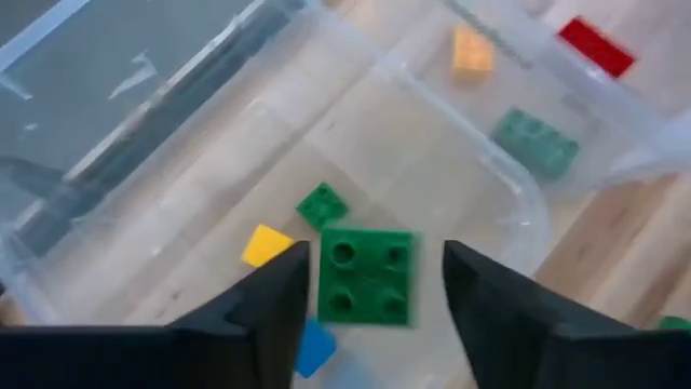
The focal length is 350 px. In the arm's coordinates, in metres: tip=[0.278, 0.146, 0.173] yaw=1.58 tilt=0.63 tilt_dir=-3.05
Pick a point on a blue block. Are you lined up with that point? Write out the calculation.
Blue block: at (314, 348)
Going straight down, the gripper lands at: (380, 259)
Gap right in the picture ≈ -0.045 m
Gap up in the picture ≈ -0.049 m
Picture right, in the arm's axes = (cos(yaw), sin(yaw)) = (cos(1.58), sin(1.58)) = (-0.009, 1.000)
Picture up, in the arm's axes = (-sin(yaw), cos(yaw)) = (-1.000, -0.009)
Move = gap right × picture right + gap up × picture up = -0.045 × (-0.009, 1.000) + (-0.049) × (-1.000, -0.009) = (0.049, -0.045) m
Goal = tip + move = (0.278, 0.146) + (0.049, -0.045) = (0.327, 0.101) m
Distance to move = √(0.049² + (-0.045)²) = 0.067 m
Lined up (within 0.02 m)? 0.067 ≥ 0.02, so no
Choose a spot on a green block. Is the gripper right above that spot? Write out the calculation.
Green block: at (365, 276)
Going straight down, the gripper lands at: (380, 259)
Gap right in the picture ≈ -0.005 m
Gap up in the picture ≈ -0.006 m
Picture right, in the arm's axes = (cos(yaw), sin(yaw)) = (cos(1.58), sin(1.58)) = (-0.009, 1.000)
Picture up, in the arm's axes = (-sin(yaw), cos(yaw)) = (-1.000, -0.009)
Move = gap right × picture right + gap up × picture up = -0.005 × (-0.009, 1.000) + (-0.006) × (-1.000, -0.009) = (0.006, -0.005) m
Goal = tip + move = (0.278, 0.146) + (0.006, -0.005) = (0.284, 0.141) m
Distance to move = √(0.006² + (-0.005)²) = 0.008 m
Lined up (within 0.02 m)? 0.008 < 0.02, so yes
